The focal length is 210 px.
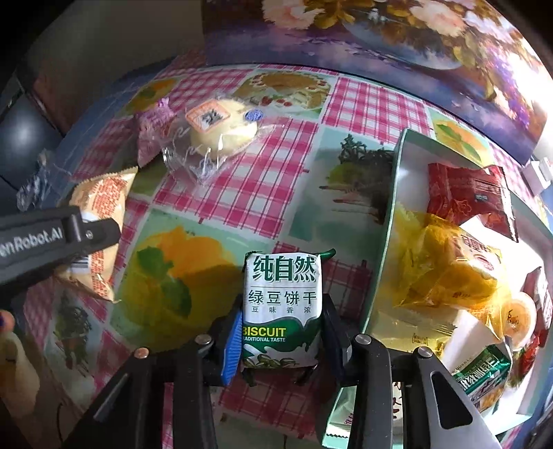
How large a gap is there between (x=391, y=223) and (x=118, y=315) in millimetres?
217

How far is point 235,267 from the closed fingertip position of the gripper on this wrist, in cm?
3.9

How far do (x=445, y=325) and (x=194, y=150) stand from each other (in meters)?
0.22

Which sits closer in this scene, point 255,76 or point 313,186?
point 313,186

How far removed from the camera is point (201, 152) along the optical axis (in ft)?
0.46

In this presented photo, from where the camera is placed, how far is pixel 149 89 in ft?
0.86

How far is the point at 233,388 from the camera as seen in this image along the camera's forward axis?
0.11 metres

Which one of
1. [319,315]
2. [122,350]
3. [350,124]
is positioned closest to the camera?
[319,315]

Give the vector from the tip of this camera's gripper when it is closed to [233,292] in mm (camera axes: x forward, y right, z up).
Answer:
(7, -32, 4)

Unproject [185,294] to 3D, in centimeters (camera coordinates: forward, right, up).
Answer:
(13.8, -6.7, -3.7)

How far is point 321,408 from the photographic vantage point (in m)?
0.11

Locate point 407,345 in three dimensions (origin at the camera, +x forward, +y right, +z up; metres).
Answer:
(0.099, 0.075, -0.060)

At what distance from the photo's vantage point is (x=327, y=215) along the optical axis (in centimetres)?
14.9

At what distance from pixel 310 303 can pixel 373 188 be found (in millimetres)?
110

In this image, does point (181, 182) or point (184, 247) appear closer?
point (184, 247)

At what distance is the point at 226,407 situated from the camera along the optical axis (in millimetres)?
109

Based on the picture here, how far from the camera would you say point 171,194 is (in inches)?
6.61

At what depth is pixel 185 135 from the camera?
0.14 metres

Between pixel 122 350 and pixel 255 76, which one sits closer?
pixel 122 350

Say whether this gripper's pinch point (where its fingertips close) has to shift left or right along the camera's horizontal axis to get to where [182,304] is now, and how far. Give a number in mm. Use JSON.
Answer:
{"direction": "left", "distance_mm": 71}

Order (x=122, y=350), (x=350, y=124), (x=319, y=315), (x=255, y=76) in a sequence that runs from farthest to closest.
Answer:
1. (x=255, y=76)
2. (x=350, y=124)
3. (x=122, y=350)
4. (x=319, y=315)

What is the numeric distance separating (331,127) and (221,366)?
204mm

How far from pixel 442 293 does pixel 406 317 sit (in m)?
0.03

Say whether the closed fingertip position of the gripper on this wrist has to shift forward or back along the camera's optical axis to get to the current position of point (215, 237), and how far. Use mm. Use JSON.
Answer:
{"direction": "forward", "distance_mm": 21}

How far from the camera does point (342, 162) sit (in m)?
0.16

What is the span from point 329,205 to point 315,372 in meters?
0.12

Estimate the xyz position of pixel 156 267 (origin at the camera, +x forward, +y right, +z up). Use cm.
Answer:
(14.6, -9.7, -1.9)
